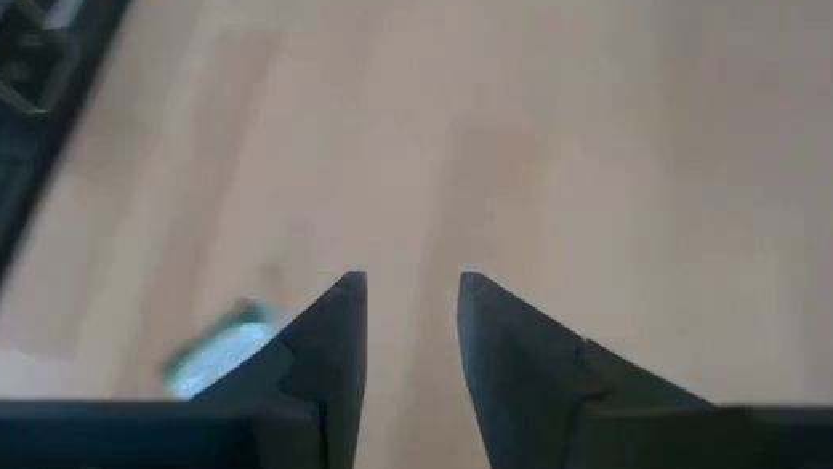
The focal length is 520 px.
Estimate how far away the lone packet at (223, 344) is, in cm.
19.9
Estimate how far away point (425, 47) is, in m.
0.259
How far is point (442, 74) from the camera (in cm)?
25.2
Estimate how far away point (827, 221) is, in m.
0.205
